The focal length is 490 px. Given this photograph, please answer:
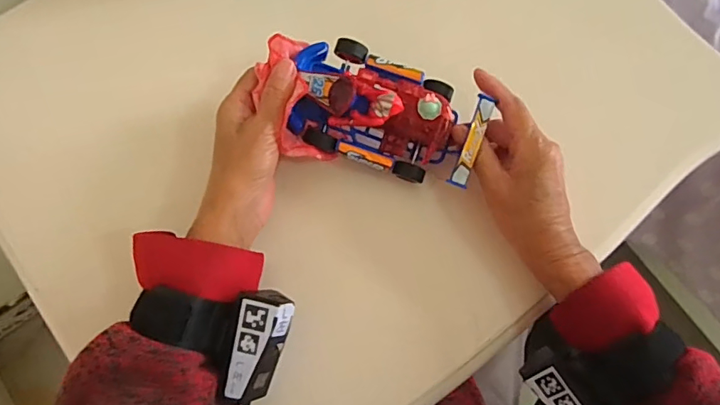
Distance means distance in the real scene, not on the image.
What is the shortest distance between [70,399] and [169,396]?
66 mm

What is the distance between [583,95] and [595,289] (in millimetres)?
285

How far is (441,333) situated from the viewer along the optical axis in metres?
0.356

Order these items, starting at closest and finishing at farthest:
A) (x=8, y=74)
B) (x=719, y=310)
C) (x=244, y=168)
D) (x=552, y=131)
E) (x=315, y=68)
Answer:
(x=244, y=168) < (x=315, y=68) < (x=8, y=74) < (x=552, y=131) < (x=719, y=310)

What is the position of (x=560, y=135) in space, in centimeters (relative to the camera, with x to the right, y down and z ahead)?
(23.1, -7.8, 56.1)

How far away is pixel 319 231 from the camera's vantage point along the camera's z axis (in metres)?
0.369

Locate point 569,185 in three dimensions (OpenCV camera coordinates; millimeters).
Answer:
(247, -20, 573)

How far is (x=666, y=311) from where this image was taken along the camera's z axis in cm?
80.6

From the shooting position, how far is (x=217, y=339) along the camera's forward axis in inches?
12.36

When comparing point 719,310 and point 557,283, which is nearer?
point 557,283

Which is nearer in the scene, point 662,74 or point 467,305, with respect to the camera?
point 467,305

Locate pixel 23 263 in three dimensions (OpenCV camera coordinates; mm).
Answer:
(-254, 47, 368)

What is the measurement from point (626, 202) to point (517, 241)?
25.6 cm

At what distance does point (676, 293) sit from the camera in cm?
76.7

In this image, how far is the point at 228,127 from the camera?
0.333 m

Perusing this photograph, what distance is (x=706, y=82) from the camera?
1.414 feet

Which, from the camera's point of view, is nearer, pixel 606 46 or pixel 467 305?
pixel 467 305

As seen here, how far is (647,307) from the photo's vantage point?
0.315 meters

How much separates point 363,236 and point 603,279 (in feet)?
0.545

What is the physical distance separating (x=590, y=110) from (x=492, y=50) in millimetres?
131

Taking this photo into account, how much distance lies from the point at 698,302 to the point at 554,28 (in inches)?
19.58

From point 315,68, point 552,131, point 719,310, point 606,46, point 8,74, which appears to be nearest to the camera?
point 315,68

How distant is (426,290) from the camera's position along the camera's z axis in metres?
0.362
